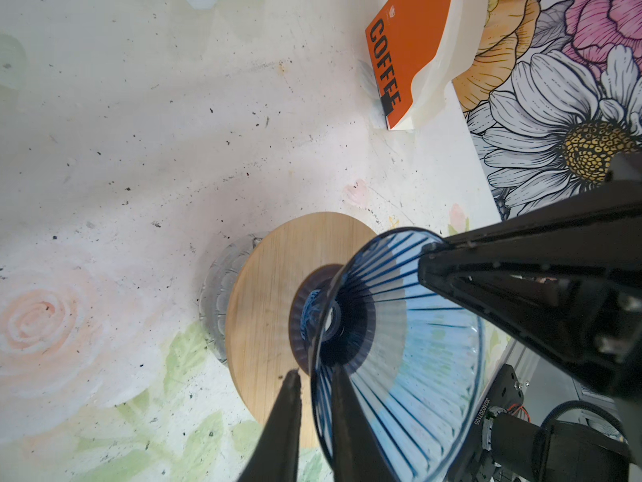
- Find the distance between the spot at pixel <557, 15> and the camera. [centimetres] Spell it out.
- Thirty-eight centimetres
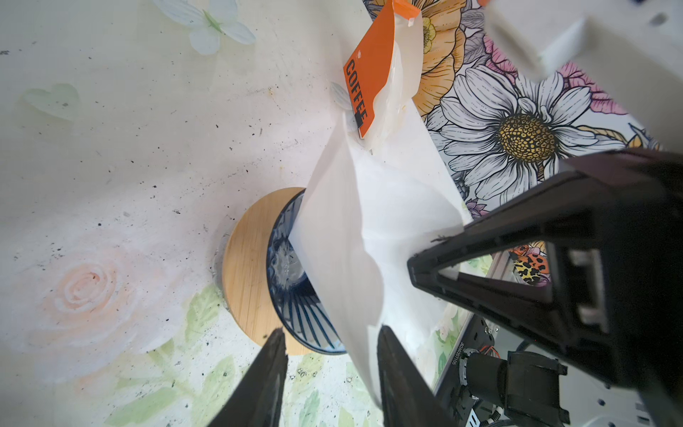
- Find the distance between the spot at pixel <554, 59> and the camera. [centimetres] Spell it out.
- Seven centimetres
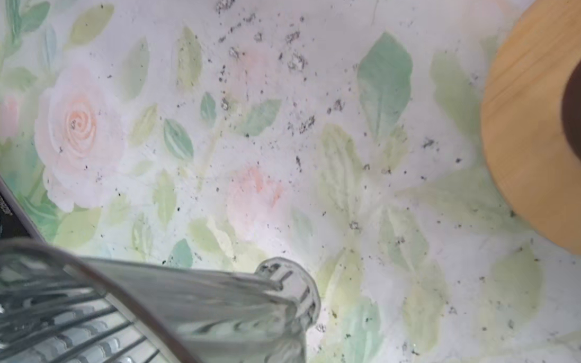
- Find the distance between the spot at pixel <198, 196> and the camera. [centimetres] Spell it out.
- Twenty-five centimetres
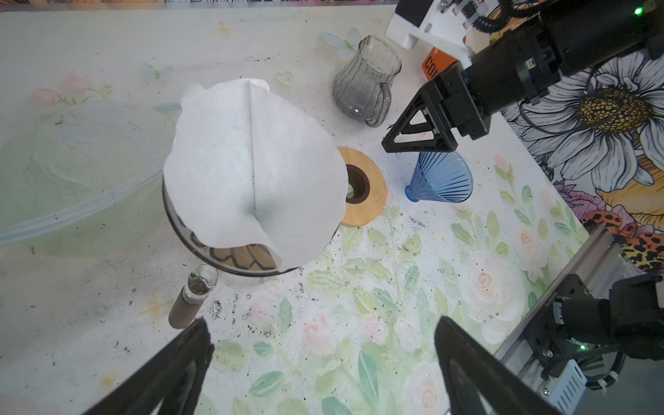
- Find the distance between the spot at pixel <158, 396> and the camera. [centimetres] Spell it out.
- Seven centimetres
